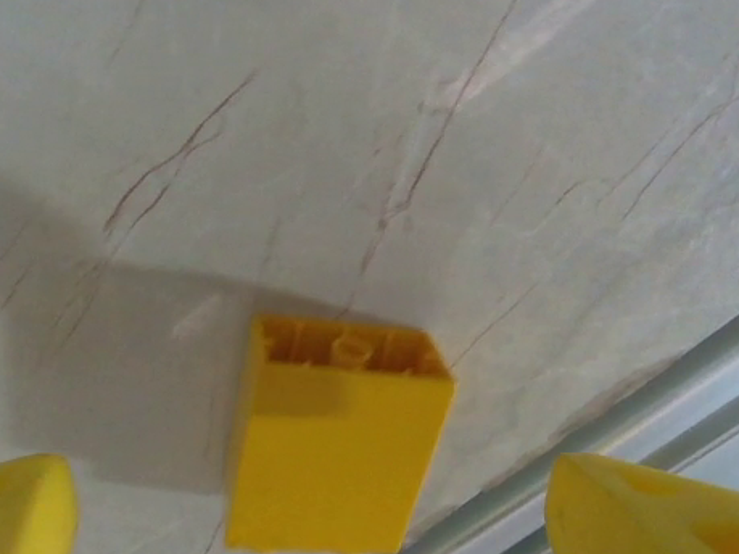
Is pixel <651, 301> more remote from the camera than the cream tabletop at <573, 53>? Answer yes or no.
yes
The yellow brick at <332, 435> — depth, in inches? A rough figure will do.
4 inches
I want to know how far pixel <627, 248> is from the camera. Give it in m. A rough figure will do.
0.12 meters
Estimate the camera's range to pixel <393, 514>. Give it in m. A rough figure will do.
0.11 meters
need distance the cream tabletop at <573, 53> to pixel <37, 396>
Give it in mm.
103 millimeters
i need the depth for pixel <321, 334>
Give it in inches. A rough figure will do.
4 inches
